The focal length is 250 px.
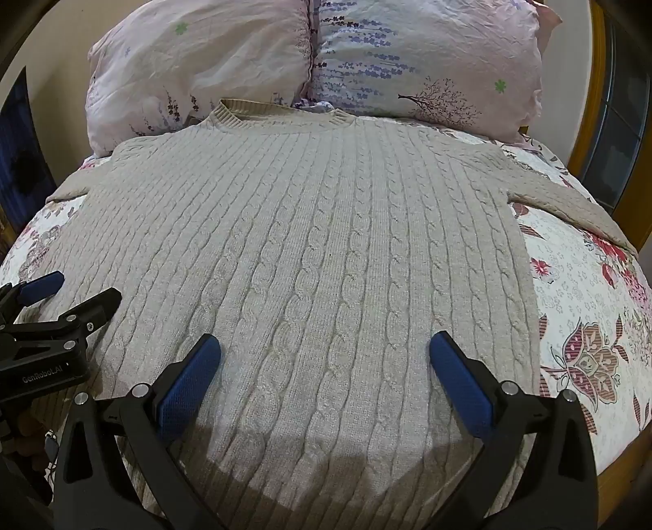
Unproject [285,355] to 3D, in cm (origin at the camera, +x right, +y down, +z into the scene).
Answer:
(-1.9, 4.1, 11.2)

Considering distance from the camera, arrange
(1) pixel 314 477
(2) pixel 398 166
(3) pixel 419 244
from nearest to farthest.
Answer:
(1) pixel 314 477 < (3) pixel 419 244 < (2) pixel 398 166

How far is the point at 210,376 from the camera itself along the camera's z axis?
0.099 meters

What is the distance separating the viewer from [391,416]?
9.4cm

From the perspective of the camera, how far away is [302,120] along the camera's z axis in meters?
0.310

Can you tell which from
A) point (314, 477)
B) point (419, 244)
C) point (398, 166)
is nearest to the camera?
point (314, 477)

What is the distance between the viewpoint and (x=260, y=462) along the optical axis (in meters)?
0.079

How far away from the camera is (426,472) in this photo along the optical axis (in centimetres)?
7.5

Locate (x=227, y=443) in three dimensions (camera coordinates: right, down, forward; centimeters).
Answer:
(-4.2, 7.6, 8.3)

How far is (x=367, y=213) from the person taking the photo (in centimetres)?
17.6

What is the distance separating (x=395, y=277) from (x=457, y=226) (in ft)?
0.245

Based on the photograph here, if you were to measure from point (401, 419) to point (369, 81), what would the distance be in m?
0.426

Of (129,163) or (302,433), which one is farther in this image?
(129,163)

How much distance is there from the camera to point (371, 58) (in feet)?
0.942

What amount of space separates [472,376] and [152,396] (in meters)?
0.115

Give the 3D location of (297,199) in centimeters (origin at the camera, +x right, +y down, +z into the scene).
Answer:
(-2.1, -5.1, 18.6)

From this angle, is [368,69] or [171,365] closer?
[171,365]

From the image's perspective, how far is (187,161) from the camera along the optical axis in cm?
23.6

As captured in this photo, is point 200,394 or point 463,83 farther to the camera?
point 463,83

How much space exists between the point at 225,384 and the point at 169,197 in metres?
0.178

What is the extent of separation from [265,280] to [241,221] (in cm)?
5.6

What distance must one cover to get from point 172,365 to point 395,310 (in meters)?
0.109

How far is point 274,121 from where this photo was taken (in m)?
0.309
